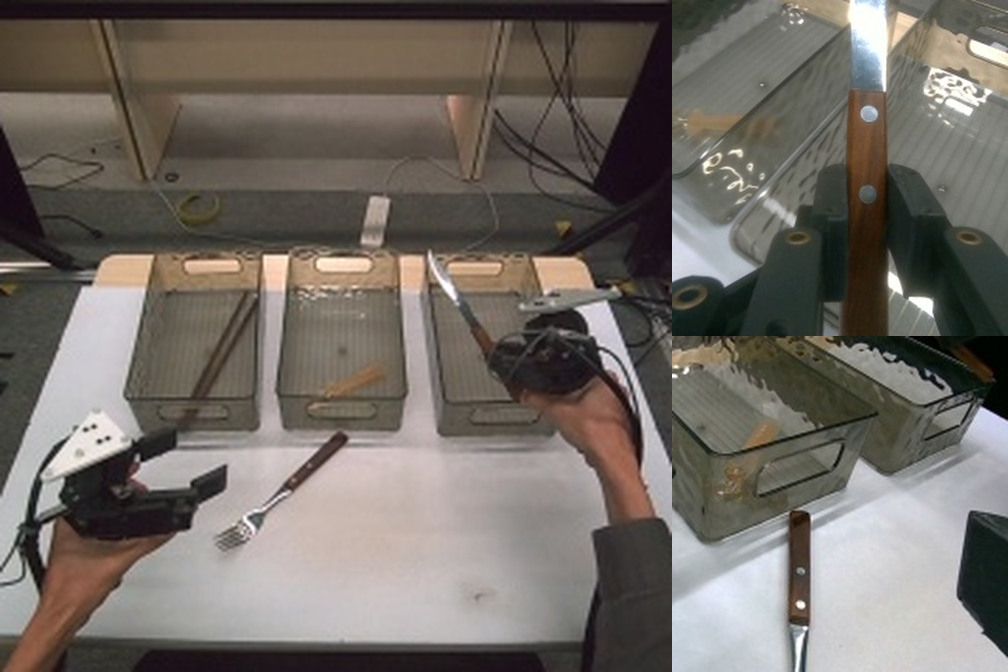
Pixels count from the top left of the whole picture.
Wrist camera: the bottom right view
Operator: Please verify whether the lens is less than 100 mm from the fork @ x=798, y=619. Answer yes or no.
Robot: no
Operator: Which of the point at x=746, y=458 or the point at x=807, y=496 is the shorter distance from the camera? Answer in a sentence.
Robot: Weighing the point at x=746, y=458 against the point at x=807, y=496 for camera distance, the nearer is the point at x=746, y=458.
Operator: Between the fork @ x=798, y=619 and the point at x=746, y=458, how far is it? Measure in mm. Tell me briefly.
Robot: Straight-line distance, the point at x=746, y=458 to the fork @ x=798, y=619: 101 mm.
